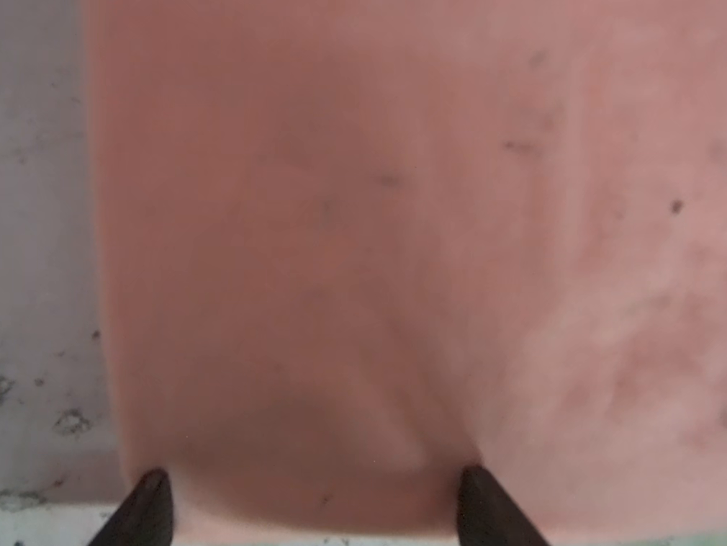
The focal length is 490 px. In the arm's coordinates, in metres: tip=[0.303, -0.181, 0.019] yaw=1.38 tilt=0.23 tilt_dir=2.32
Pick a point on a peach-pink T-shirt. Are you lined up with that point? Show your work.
Peach-pink T-shirt: pixel (468, 145)
Going straight down, the gripper lands at: (310, 472)
Gap right in the image ≈ 0.026 m
Gap up in the image ≈ 0.064 m
Image right, in the arm's axes = (cos(yaw), sin(yaw)) = (cos(1.38), sin(1.38)) = (0.190, 0.982)
Image up, in the arm's axes = (-sin(yaw), cos(yaw)) = (-0.982, 0.190)
Move = gap right × image right + gap up × image up = 0.026 × (0.190, 0.982) + 0.064 × (-0.982, 0.190) = (-0.058, 0.038) m
Target = tip + move = (0.303, -0.181) + (-0.058, 0.038) = (0.245, -0.143) m
Distance to move = √((-0.058)² + 0.038²) = 0.069 m
Lined up (within 0.02 m)? 0.069 ≥ 0.02, so no
